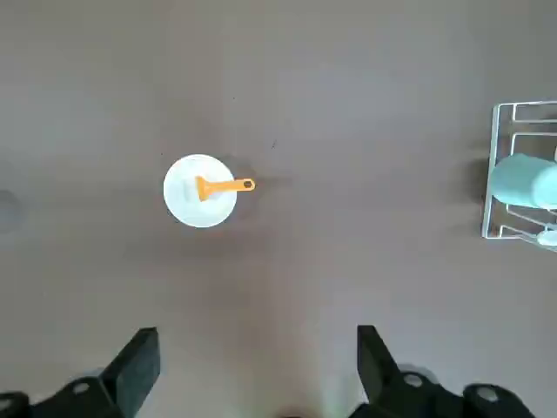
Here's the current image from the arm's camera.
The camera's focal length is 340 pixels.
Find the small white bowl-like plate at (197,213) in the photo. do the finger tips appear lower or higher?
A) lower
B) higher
A)
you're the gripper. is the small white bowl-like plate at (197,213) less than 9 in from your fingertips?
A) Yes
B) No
B)
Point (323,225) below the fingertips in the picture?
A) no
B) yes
A)
